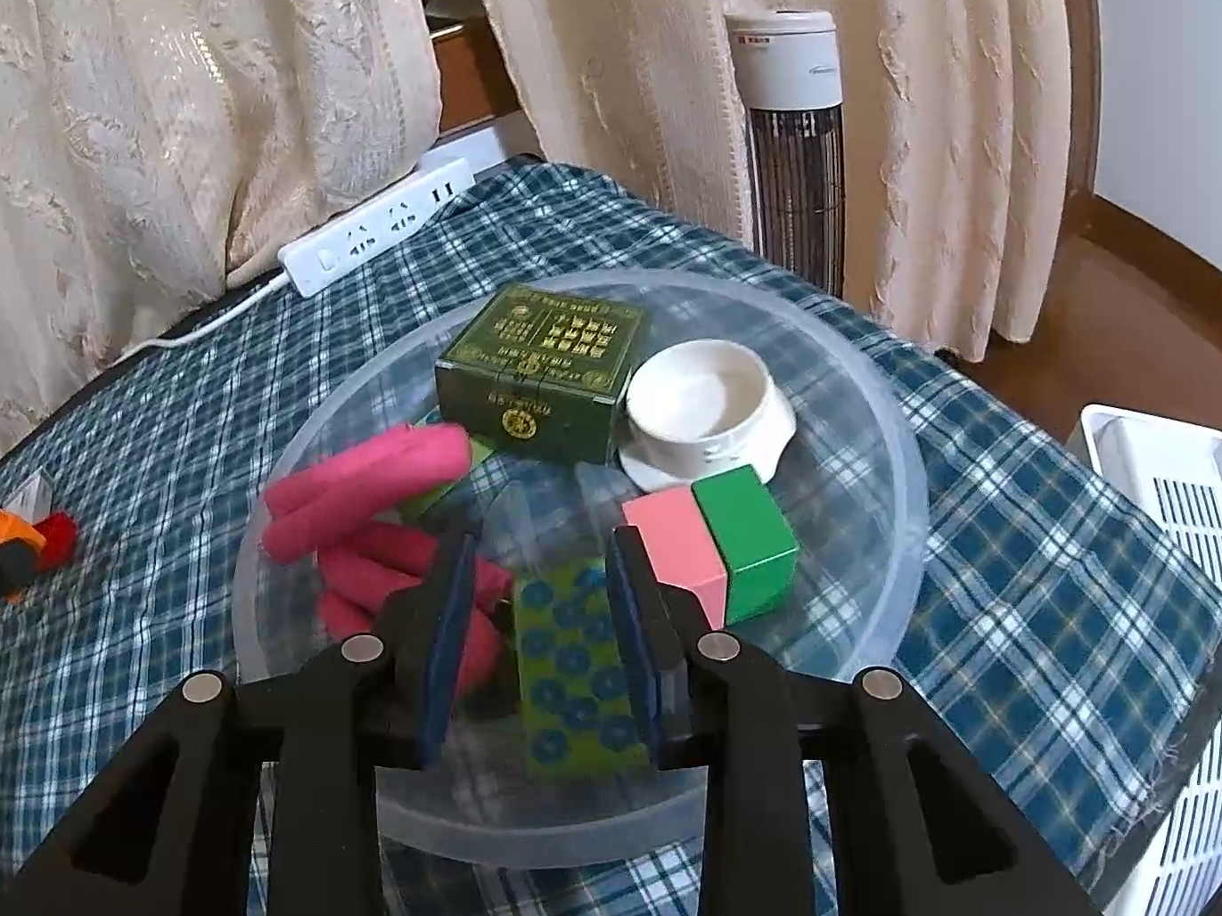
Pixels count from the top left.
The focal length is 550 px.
| the dark green box at <541, 362> span across (inches) | 2.6 |
| the dark green box at <541, 362> range from camera (inches) | 7.5 |
| distance from camera to the tower heater at <796, 129> (inches) | 18.3 |
| direct distance the pink-and-green cube at <719, 541>–the tower heater at <796, 129> (inches) | 19.7 |
| nearest to cam (the pink-and-green cube at <719, 541>|the white cup at <707, 407>) | pink-and-green cube |
